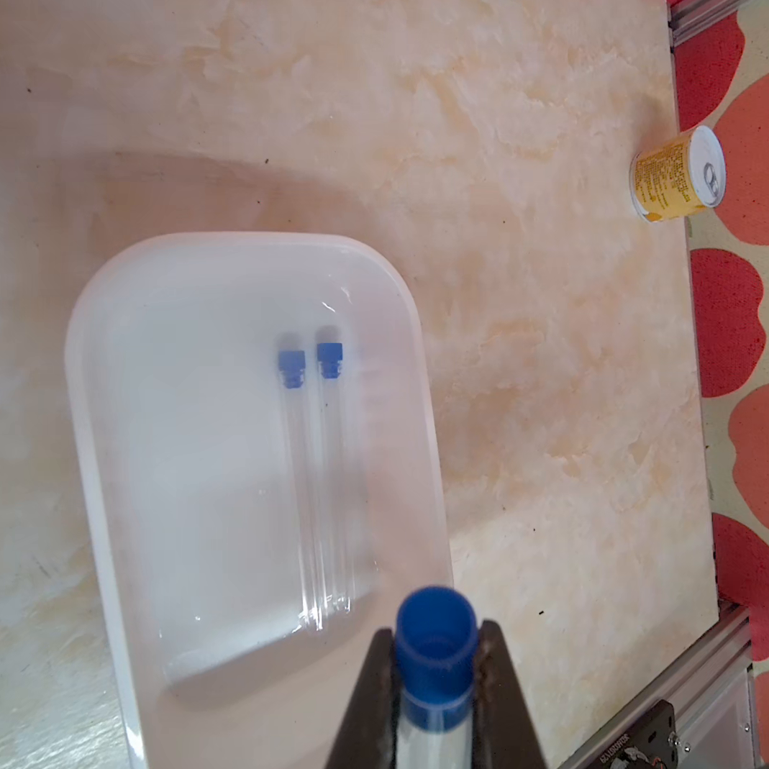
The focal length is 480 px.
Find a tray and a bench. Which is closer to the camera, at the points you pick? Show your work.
Tray: at (90, 438), depth ≈ 18.2 cm
Bench: at (410, 100), depth ≈ 35.4 cm
Comparison: 18.2 < 35.4
Closer: tray
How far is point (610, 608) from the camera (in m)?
0.473
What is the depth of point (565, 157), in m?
0.455
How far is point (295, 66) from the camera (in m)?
0.304
